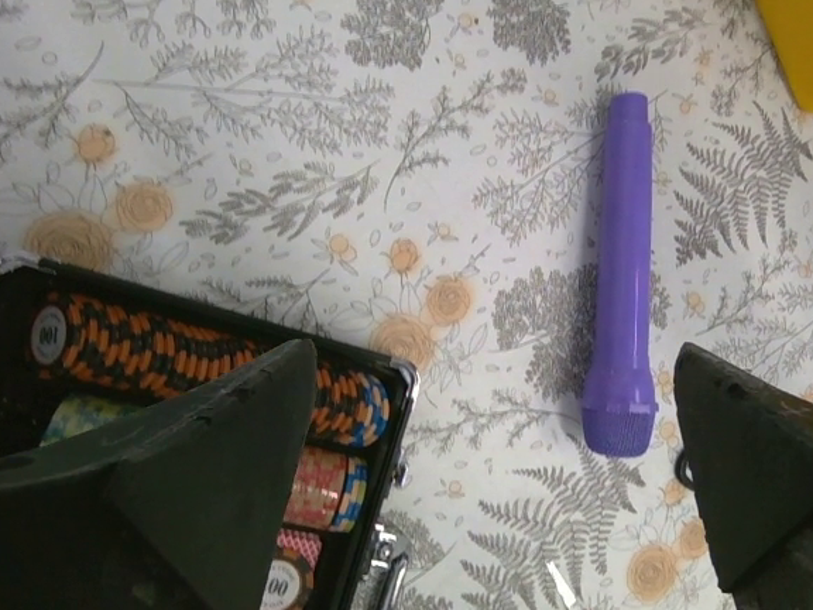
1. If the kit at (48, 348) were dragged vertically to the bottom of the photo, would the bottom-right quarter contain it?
no
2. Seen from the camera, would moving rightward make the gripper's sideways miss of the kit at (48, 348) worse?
yes
